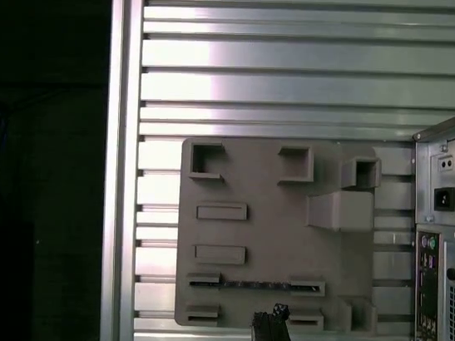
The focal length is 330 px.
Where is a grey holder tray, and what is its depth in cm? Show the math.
Location: (273, 230)
Edge pixels: (179, 230), (372, 238)
Apparent span = √((372 - 179)² + (238 - 230)²) = 193 px
True span ≈ 21.5 cm
Distance from the camera = focal length · true span / apparent span = 330 · 21.5 / 193 = 36.8 cm
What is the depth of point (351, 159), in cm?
33.6
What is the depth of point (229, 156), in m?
0.367
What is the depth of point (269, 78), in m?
0.376
